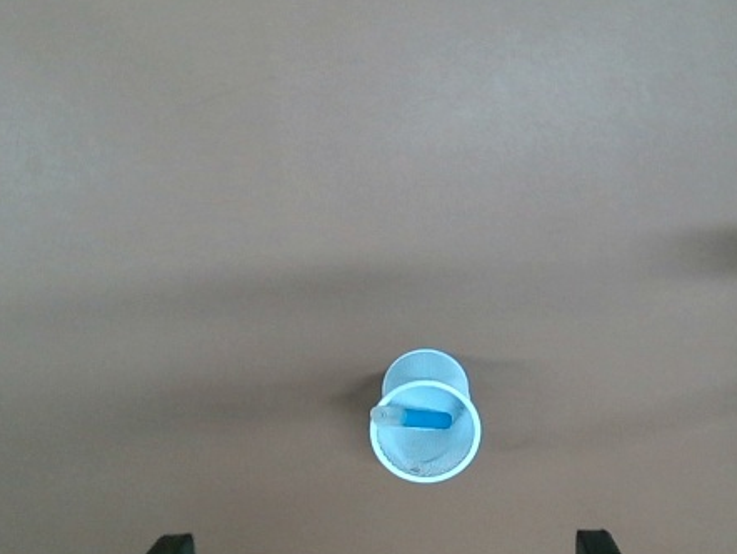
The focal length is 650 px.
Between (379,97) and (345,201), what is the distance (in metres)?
0.095

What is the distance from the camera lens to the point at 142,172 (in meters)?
0.605

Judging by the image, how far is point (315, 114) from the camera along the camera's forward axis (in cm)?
58.2

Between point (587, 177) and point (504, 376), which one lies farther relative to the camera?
point (504, 376)

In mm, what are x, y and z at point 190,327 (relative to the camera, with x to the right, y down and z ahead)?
(-166, 49, 625)

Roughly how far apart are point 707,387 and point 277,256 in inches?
16.81

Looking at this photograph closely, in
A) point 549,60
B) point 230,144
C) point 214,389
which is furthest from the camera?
point 214,389

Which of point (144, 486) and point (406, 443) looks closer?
point (406, 443)

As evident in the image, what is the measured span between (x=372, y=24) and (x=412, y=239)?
18.8 centimetres

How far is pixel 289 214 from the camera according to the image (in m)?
0.598

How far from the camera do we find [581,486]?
615 mm

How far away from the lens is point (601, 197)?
0.569 m

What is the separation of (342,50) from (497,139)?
0.155 m

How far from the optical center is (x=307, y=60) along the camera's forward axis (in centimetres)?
57.5

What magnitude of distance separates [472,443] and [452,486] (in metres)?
0.129

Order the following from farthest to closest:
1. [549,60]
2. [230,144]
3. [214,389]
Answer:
[214,389] > [230,144] > [549,60]

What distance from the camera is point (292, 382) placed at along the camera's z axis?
24.60 inches

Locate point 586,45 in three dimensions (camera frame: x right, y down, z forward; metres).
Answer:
(0.188, -0.199, 0.550)

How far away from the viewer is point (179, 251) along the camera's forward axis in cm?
61.4

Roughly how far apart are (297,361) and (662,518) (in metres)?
0.397

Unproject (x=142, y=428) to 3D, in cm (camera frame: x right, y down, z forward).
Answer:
(-22.0, 14.8, 64.7)

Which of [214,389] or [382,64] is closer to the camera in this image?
[382,64]

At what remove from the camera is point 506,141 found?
0.569 m
